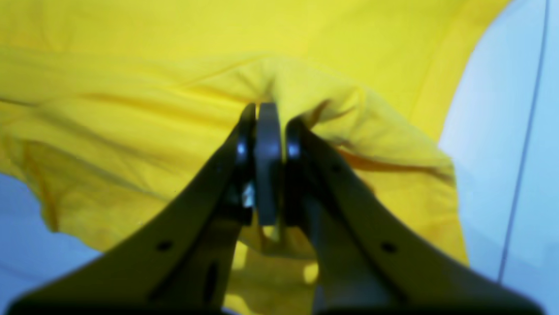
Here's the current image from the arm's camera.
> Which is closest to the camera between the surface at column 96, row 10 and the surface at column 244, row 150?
The surface at column 244, row 150 is in front.
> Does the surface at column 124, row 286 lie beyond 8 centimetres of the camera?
no
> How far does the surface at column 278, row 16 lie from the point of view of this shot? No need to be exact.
About 18 centimetres from the camera.
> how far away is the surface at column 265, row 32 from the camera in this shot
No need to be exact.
Depth: 18 centimetres.
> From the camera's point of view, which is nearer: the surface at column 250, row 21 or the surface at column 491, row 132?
It looks like the surface at column 491, row 132 is nearer.
